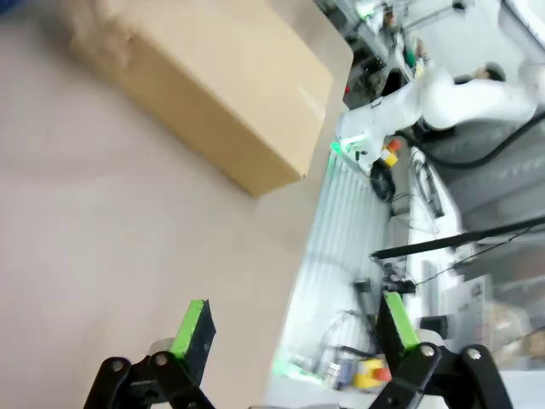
**Which of the spot at 497,279 and the box at 226,81 is the camera farther from?**
Given the spot at 497,279 and the box at 226,81, the farther one from the lens is the spot at 497,279.

**what depth is the spot at 308,64 at
In cm, please.**
Looking through the camera, the spot at 308,64 is about 45.5 centimeters away.

**Quick sanity check: the spot at 282,127 more than 20 centimeters out from the camera?**
yes

**Quick one: depth of the spot at 513,109? In cm, please.**
The distance from the camera to the spot at 513,109 comes out to 59.8 centimeters.

**the spot at 171,316 or the spot at 248,243 nearer to camera**
In this photo, of the spot at 171,316 and the spot at 248,243, the one closer to the camera is the spot at 171,316.

**Is distance camera to the spot at 118,70 smaller than 65 centimeters?**
yes

